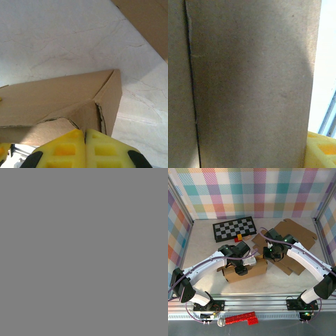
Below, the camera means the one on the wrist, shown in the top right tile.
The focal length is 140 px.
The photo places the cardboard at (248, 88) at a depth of 53 millimeters.
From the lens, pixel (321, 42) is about 209 millimeters away.
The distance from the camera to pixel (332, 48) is 211 millimeters.
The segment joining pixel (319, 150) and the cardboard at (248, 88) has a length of 45 millimeters.
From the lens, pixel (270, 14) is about 48 millimeters away.
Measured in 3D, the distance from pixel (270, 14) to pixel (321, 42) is 195 millimeters.
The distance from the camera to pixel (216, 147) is 60 millimeters.
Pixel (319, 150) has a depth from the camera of 62 millimeters.
